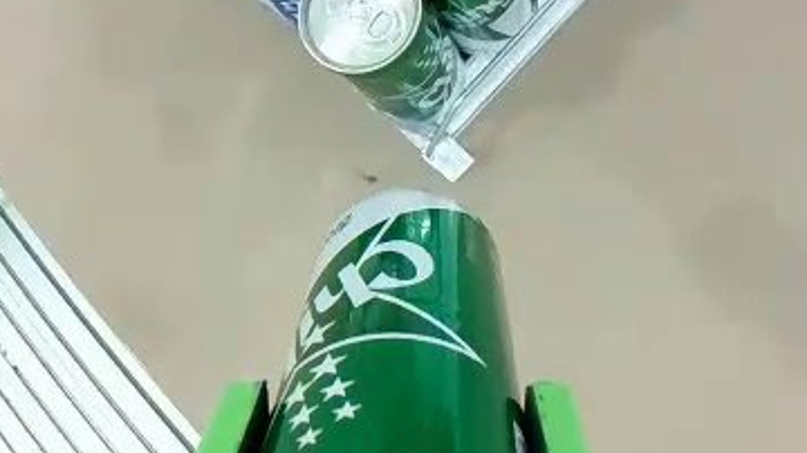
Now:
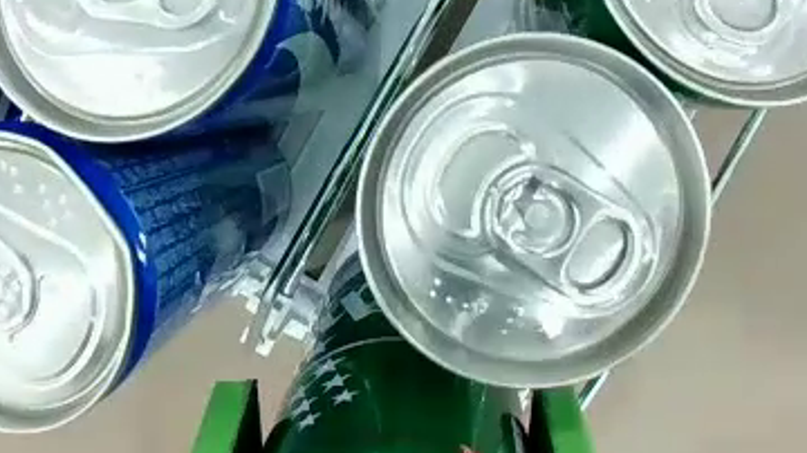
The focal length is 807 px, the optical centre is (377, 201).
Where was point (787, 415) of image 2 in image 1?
[638, 221]
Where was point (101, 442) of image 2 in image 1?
[218, 143]
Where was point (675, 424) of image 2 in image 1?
[561, 203]
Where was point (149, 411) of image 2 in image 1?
[253, 127]
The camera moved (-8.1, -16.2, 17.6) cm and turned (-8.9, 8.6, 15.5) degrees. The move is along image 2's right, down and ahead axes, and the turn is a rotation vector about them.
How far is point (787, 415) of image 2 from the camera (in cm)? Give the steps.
In image 1: (638, 221)
Lens distortion: too large to triangulate
Estimated depth ≈ 25.6 cm
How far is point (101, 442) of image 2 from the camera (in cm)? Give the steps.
In image 1: (218, 143)
Lens distortion: too large to triangulate
Estimated depth ≈ 28.1 cm
